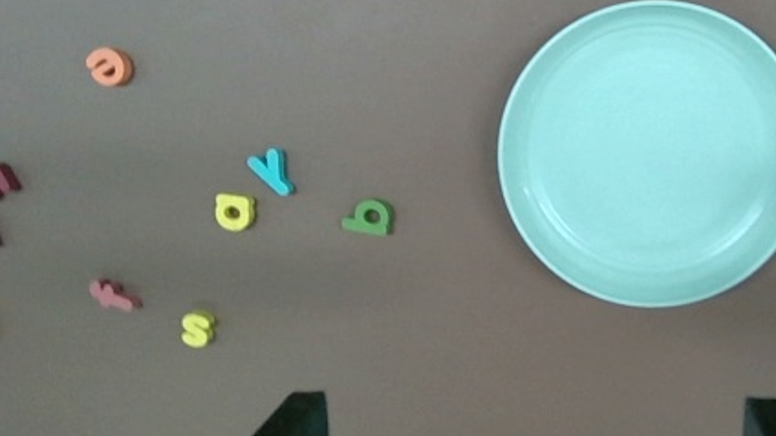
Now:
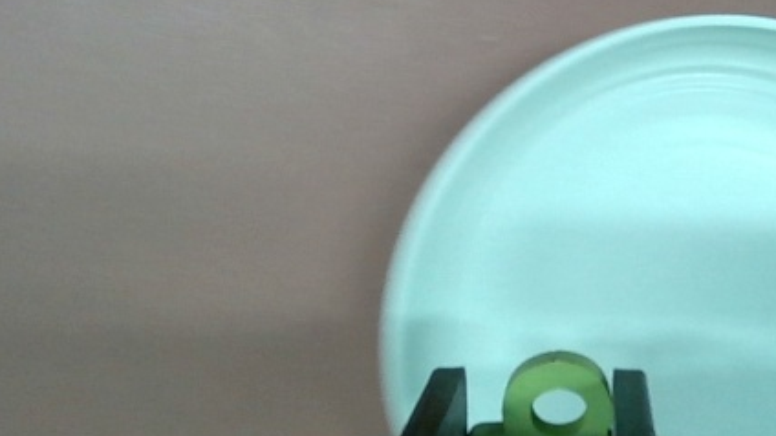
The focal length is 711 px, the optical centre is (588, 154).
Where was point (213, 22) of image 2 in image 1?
[406, 17]
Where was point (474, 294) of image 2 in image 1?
[538, 141]
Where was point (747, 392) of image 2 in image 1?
[677, 187]
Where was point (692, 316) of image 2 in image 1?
[647, 149]
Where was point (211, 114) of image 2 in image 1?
[408, 61]
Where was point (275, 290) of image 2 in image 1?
[444, 145]
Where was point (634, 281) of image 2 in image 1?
[616, 133]
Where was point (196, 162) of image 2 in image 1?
[403, 85]
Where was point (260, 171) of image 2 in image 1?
[433, 87]
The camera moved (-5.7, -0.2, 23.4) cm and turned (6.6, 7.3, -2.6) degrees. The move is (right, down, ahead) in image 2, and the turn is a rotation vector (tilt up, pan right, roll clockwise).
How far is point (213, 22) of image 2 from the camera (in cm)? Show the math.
Same point in image 1: (406, 17)
Lens distortion: small
Corrected for the turn = (406, 17) rotated by (-6.6, -7.3, 2.6) degrees = (314, 86)
Disparity in x = 314 - 213 = 101 px
Pixels from centre = 314 - 588 = -274 px
Depth = (focal length · move right - pixels from centre · move ahead) / disparity = (711 · (-5.7) - (-274) · 23.4) / 101 = (-4052.7 - (-6411.6)) / 101 = 2358.9 / 101 = 23.4 cm
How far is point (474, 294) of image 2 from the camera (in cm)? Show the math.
Same point in image 1: (538, 141)
Lens distortion: small
Corrected for the turn = (538, 141) rotated by (-6.6, -7.3, 2.6) degrees = (444, 219)
Disparity in y = 219 - 294 = -75 px
Pixels from centre = 219 - 154 = 65 px
Depth = (focal length · move down - pixels from centre · move ahead) / disparity = (711 · (-0.2) - 65 · 23.4) / (-75) = (-142.2 - 1521) / (-75) = -1663.2 / (-75) = 22.2 cm
